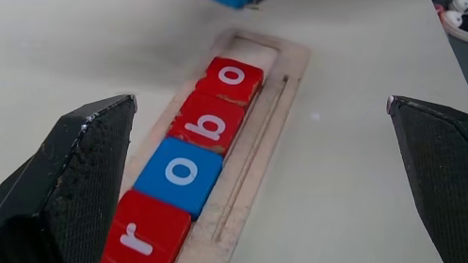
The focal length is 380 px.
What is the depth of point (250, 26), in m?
0.248
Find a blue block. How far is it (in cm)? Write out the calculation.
Position in the image: (179, 176)
Edges: (150, 158), (211, 189)
Apparent size = √((211 − 150)² + (189 − 158)²) = 68 px
True size ≈ 3.1 cm
Depth = focal length × true size ÷ apparent size = 380 × 3.1 ÷ 68 = 17.3 cm
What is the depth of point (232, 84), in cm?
20.0
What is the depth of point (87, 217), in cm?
7.1
